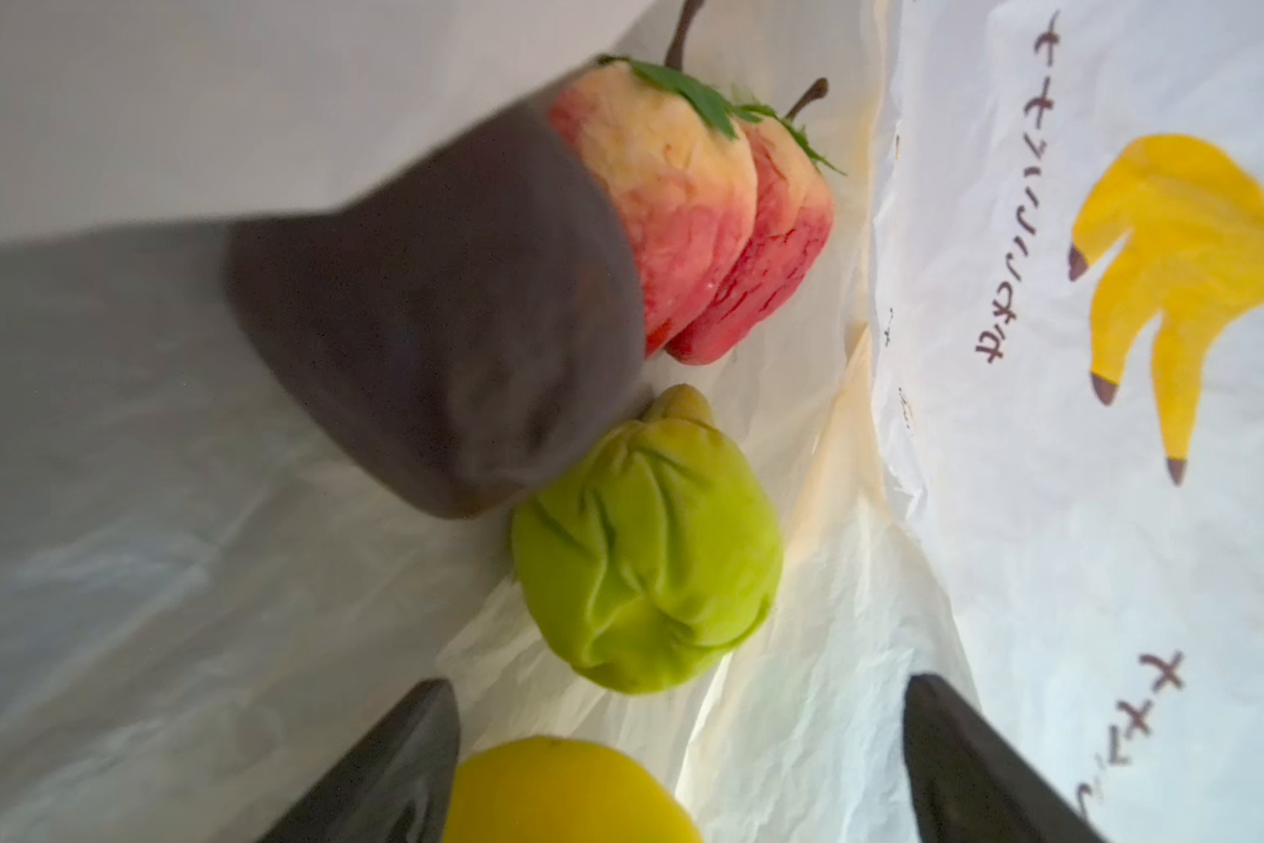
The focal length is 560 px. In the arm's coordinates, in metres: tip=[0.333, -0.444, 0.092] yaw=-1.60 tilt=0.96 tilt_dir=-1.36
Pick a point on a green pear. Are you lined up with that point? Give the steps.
Green pear: at (645, 545)
Spot straight below the gripper: (428, 581)
Offset right in the image ≈ 0.029 m
Offset up in the image ≈ 0.009 m
Image right, in the arm's axes = (cos(yaw), sin(yaw)) = (cos(-1.60), sin(-1.60)) = (-0.029, -1.000)
Image up, in the arm's axes = (-sin(yaw), cos(yaw)) = (1.000, -0.029)
Move = offset right × image right + offset up × image up = 0.029 × (-0.029, -1.000) + 0.009 × (1.000, -0.029) = (0.008, -0.029) m
Goal = tip + move = (0.333, -0.444) + (0.008, -0.029) = (0.341, -0.473) m
Distance to move = √(0.008² + (-0.029)²) = 0.030 m
Lined up (within 0.02 m)? 0.030 ≥ 0.02, so no
